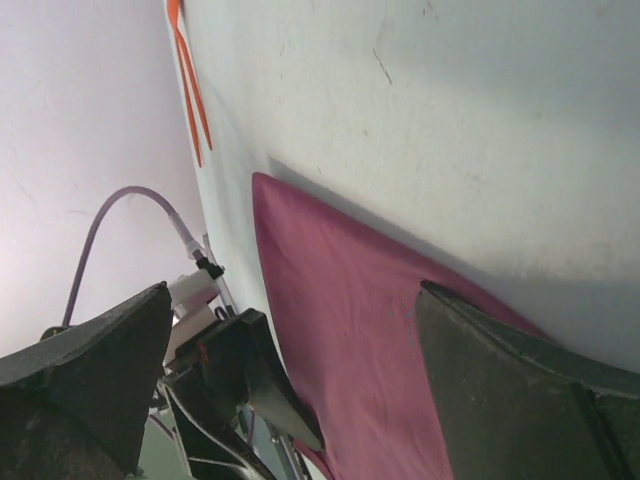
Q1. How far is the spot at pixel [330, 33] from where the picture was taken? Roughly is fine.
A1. 17 cm

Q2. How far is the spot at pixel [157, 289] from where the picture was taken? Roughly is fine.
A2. 13 cm

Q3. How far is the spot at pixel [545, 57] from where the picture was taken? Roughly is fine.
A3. 9 cm

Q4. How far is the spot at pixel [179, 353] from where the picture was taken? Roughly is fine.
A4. 33 cm

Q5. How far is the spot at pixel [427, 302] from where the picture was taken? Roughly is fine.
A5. 14 cm

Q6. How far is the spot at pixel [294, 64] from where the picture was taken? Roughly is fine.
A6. 21 cm

